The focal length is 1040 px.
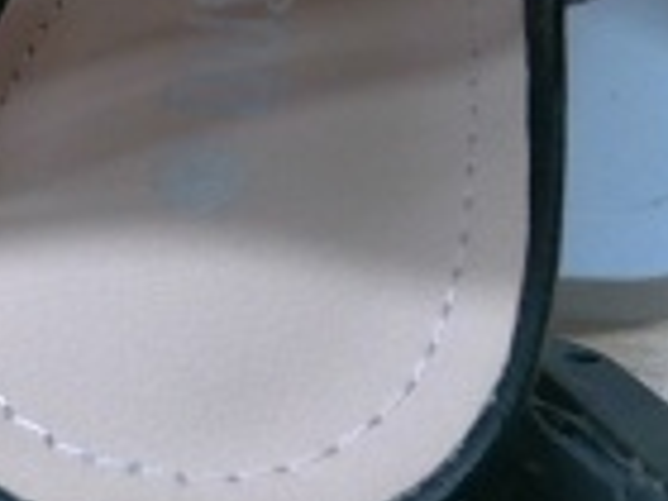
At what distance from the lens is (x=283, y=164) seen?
85 mm

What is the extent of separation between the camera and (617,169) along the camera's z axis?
0.140 meters

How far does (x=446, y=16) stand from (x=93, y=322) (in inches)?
1.54

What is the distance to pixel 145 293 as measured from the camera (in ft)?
0.260

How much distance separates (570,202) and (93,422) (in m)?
0.082

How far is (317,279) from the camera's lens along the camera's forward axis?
7.9cm

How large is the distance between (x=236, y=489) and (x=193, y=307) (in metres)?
0.015

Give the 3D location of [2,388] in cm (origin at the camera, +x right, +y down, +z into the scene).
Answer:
(-2.5, 1.0, 7.5)

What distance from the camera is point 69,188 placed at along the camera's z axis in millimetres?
85

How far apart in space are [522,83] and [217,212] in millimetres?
26

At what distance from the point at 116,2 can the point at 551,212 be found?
4.4 centimetres

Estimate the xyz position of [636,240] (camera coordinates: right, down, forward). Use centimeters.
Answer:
(3.5, -0.1, 13.4)

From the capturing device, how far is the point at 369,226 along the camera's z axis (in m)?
0.082

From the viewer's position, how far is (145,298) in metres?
0.079

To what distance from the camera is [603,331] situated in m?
0.141

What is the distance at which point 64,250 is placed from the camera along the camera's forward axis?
0.082 meters

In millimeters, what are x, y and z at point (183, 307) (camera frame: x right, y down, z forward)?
(-12, 4, 78)
